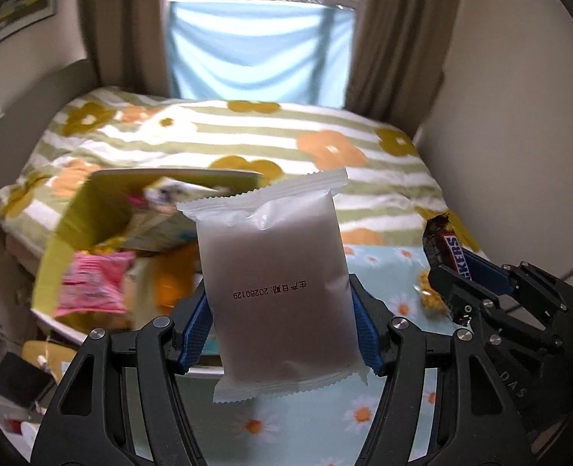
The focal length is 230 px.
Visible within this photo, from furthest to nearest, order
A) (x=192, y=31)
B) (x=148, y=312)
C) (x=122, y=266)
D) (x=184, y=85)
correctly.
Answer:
(x=184, y=85) → (x=192, y=31) → (x=122, y=266) → (x=148, y=312)

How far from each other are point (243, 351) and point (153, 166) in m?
0.865

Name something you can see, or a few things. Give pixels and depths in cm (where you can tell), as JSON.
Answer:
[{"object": "pink packet", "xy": [95, 281], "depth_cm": 20.6}, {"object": "open yellow-green box", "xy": [72, 228]}, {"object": "small yellow snack", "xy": [430, 293]}, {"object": "white snack packet", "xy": [274, 274], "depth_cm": 9.3}]

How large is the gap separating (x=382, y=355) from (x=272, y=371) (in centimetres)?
4.6

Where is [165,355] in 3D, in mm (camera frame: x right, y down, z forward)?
(-39, 41, 62)

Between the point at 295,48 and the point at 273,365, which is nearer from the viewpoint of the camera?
the point at 273,365

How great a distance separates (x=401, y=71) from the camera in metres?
0.933

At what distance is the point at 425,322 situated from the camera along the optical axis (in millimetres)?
340

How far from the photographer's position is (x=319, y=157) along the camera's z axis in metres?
0.864

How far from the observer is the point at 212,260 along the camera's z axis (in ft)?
0.310

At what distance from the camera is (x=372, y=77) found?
987 millimetres

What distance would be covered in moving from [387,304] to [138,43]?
1483 millimetres

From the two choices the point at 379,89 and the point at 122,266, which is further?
the point at 379,89

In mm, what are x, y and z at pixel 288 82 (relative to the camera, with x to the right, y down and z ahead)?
(15, -841, 1125)

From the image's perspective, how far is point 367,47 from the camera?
0.850 metres

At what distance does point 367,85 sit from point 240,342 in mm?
1351

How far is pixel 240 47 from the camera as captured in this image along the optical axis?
94.4cm

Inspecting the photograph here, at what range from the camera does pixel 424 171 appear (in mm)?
888
